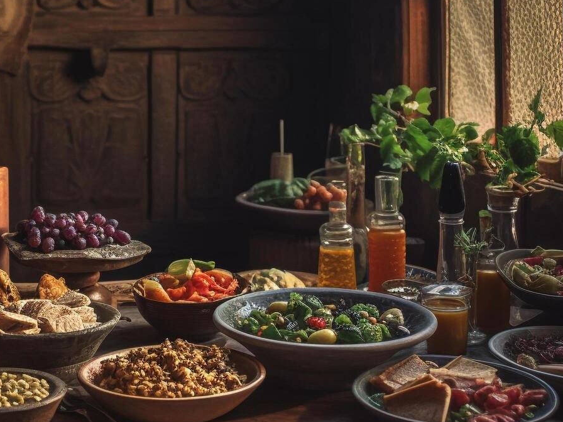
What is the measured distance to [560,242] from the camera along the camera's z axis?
125 inches

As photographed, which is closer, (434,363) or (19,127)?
(434,363)

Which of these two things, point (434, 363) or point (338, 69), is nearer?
point (434, 363)

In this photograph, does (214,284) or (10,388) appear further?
(214,284)

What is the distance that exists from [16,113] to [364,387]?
371 cm

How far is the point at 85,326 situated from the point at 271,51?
3.55m

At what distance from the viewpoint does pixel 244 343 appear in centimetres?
198

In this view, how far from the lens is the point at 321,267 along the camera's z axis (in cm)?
257

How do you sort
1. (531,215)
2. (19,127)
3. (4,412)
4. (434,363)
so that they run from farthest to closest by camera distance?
(19,127)
(531,215)
(434,363)
(4,412)

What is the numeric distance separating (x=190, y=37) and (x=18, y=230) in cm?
287

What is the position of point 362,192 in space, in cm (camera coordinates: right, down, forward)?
(23, -5, 278)

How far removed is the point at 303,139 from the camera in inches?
214

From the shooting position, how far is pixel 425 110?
10.4 ft

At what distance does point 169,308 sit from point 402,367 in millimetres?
605

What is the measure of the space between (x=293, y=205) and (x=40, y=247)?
194cm

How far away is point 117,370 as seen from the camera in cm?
185

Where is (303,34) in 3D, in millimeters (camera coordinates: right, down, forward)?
(121, -981, 5311)

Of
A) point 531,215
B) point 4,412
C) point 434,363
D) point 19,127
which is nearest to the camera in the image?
point 4,412

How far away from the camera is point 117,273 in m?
5.73

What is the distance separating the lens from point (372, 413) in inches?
70.3

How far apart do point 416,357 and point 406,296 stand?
393 mm

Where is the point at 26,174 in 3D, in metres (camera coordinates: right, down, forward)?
(-1.42, -0.20, 5.17)

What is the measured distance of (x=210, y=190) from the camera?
5.40 m
